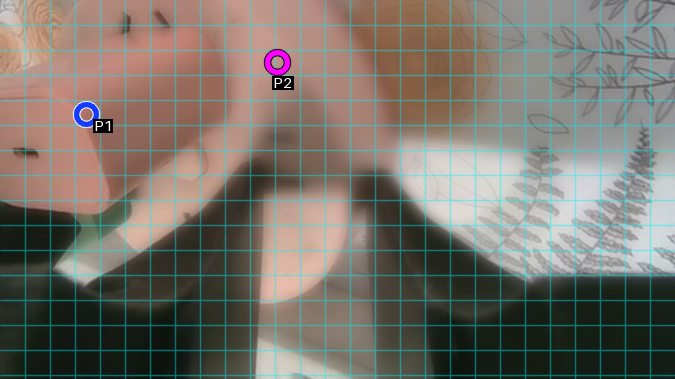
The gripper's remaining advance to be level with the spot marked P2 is 11 mm.
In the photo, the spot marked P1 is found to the left of the gripper.
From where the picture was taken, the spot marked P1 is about 107 mm away.
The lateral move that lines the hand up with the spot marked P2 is 9 mm to the left.
